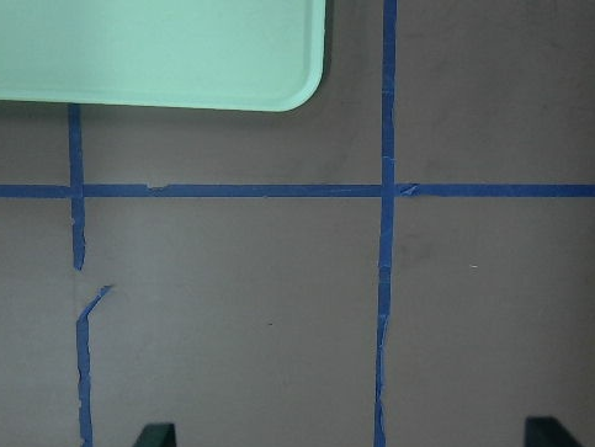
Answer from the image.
Please estimate how far the pale green rectangular tray at pixel (106, 5) lies from the spot at pixel (306, 233).
0.230 m
Give me the depth of the pale green rectangular tray at pixel (106, 5).
0.431 m
Could you estimate how far the spot at pixel (319, 339) is from the camera?
0.473 m
Need depth of the spot at pixel (169, 388) from the camera.
0.476 m
